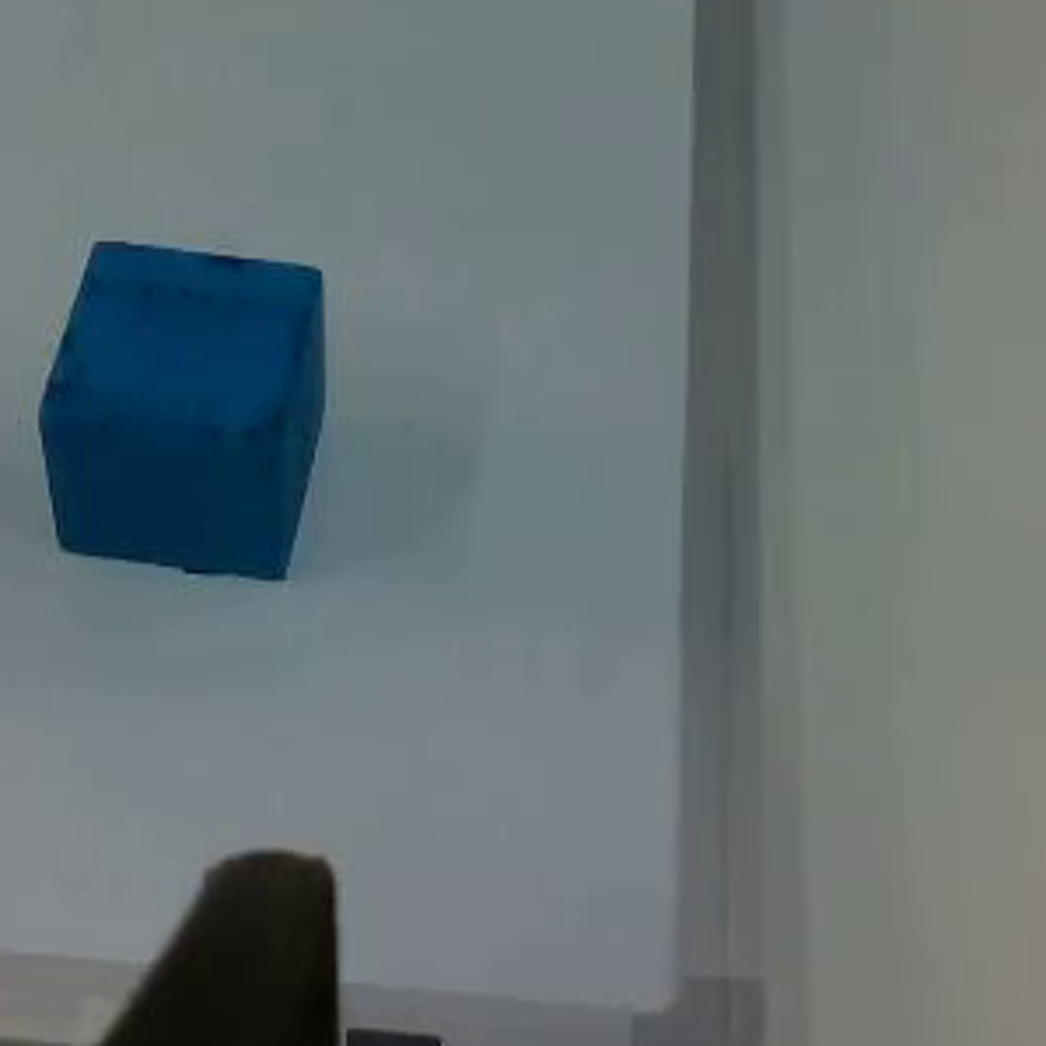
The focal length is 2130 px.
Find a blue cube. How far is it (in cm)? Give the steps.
Location: (180, 421)
Edge pixels: (161, 563), (203, 255)
Size in pixels = √((203 − 161)² + (563 − 255)²) = 311 px
Physical size ≈ 6.6 cm
Distance = focal length × physical size / size in pixels = 2130 × 6.6 / 311 = 45.2 cm
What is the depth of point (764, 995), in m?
0.396
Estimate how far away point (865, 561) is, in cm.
46.2
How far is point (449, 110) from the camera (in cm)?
54.8
